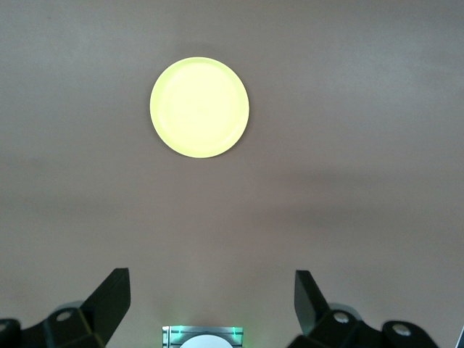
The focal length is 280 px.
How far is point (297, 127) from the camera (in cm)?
56.2
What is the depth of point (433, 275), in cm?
67.7
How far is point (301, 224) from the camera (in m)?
0.62
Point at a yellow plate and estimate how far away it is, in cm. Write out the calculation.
Location: (199, 101)
Endpoints: (199, 57), (199, 157)
Size in pixels = 157 - 57 = 100 px
Actual size ≈ 18.6 cm
Distance from the camera = focal length × actual size / size in pixels = 280 × 18.6 / 100 = 52.1 cm
